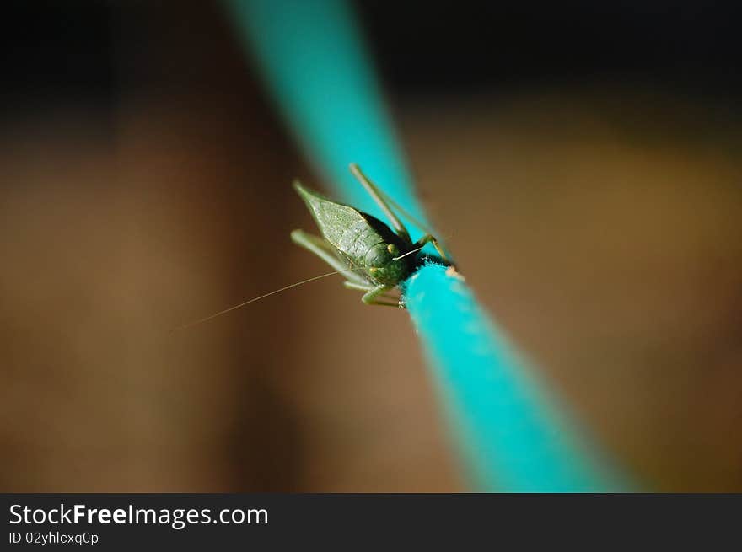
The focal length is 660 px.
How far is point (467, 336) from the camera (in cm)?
6.4
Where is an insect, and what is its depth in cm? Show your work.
Position in the image: (356, 247)
Edges: (171, 330), (429, 234)
Apparent span = sqrt((429 - 171)**2 + (330 - 234)**2) = 275 px
Actual span ~ 4.6 cm
Depth = focal length * actual span / apparent span = 660 * 4.6 / 275 = 11.0 cm
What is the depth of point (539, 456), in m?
0.054
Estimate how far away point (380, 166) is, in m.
0.102
